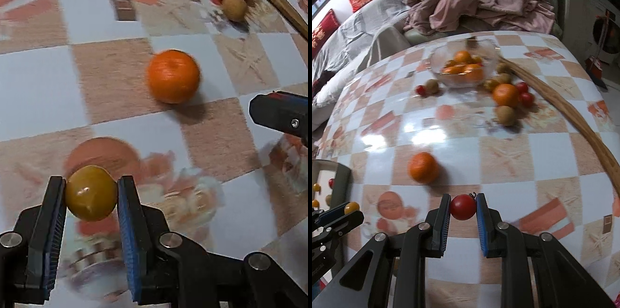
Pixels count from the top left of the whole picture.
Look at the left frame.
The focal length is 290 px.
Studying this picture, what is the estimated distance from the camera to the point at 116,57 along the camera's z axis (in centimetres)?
20.6

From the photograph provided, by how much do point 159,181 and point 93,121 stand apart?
6.1cm

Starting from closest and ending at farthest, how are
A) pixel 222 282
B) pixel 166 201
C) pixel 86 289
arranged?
pixel 222 282, pixel 86 289, pixel 166 201

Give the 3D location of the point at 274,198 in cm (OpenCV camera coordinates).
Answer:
(10.5, 4.1, 23.5)

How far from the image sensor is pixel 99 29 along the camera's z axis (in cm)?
20.6

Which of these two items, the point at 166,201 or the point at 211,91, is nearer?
the point at 166,201

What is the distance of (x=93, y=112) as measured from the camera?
0.190m

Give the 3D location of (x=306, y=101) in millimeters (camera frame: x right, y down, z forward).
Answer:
(103, -30, 173)

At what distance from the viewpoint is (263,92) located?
25.8 cm

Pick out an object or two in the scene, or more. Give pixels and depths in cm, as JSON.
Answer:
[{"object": "lone orange", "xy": [172, 76], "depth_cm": 18.6}, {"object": "yellow cherry tomato", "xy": [91, 199], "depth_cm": 11.1}, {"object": "glossy tabletop", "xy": [13, 89], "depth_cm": 17.2}]

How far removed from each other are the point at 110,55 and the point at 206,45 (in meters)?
0.092

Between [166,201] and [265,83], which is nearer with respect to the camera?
[166,201]

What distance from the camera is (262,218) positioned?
22.6 cm

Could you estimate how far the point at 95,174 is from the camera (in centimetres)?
11.6

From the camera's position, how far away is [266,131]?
0.811 feet

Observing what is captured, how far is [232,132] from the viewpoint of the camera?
231mm

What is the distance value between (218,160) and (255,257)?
15.0 cm
